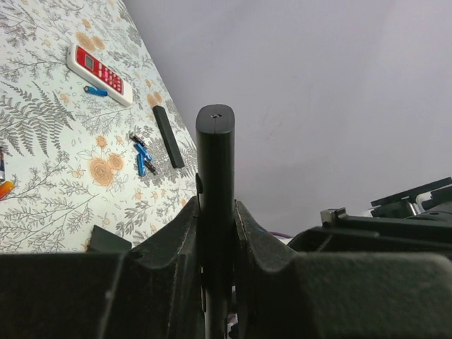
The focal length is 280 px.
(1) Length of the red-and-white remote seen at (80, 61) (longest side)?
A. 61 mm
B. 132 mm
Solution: B
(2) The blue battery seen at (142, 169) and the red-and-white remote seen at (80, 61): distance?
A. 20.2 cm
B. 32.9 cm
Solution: A
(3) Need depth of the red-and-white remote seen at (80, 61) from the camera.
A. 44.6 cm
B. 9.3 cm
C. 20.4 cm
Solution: A
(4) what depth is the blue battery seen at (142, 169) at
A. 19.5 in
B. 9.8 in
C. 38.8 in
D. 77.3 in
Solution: A
